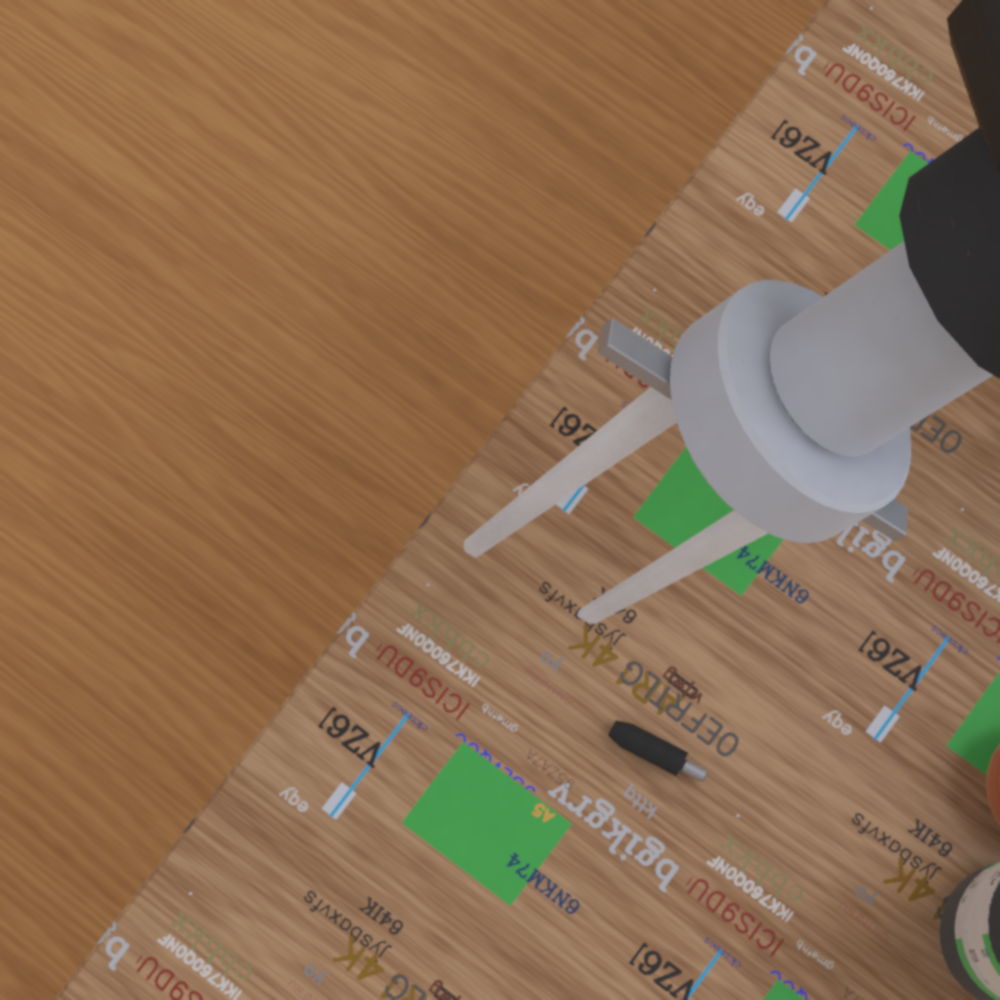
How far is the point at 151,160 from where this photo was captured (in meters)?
1.81

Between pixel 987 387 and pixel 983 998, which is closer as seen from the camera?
pixel 983 998

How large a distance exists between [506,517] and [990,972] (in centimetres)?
26.8

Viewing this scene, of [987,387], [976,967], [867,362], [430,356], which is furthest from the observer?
[430,356]

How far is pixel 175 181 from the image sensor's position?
5.918 ft

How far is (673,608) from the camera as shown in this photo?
1.05 metres

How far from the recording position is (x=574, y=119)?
180.8 cm

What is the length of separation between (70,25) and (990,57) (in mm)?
1277

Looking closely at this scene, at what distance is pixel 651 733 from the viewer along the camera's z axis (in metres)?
1.03

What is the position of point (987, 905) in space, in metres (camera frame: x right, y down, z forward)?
(0.180, 0.149, 0.915)

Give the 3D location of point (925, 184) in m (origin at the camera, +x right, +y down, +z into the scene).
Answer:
(0.119, -0.088, 0.695)

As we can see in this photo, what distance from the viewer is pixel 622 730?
1031 millimetres

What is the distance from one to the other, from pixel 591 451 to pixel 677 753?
0.861ft

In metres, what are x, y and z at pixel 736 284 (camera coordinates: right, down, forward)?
(0.103, -0.094, 1.080)

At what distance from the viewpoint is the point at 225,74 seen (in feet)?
5.97

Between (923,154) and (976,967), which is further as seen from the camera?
(923,154)

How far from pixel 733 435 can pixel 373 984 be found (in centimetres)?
37.7

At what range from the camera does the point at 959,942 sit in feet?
3.20

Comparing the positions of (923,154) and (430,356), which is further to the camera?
(430,356)

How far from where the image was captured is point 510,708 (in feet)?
3.43

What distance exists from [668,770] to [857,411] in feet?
1.08

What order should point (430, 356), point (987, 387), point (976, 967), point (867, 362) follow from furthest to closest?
point (430, 356)
point (987, 387)
point (976, 967)
point (867, 362)

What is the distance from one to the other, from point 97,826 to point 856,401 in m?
1.08
